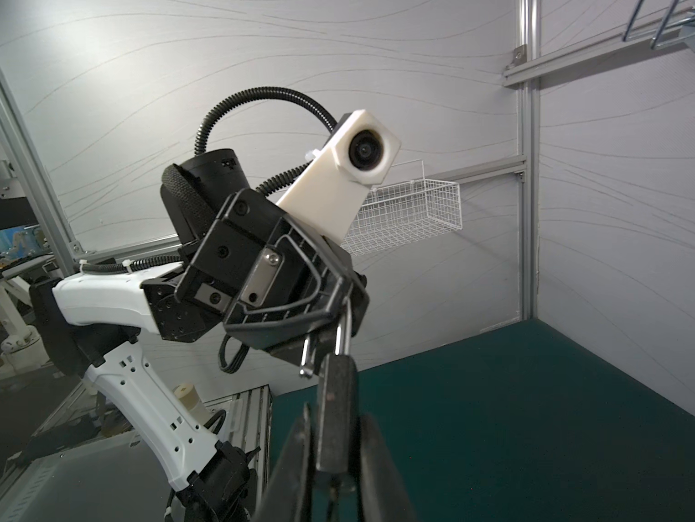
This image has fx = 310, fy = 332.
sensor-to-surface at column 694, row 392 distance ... 536 mm.
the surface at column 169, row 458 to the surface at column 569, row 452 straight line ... 602 mm.
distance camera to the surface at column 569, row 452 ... 513 mm.
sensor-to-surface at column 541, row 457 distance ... 514 mm.
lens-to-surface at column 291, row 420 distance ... 672 mm.
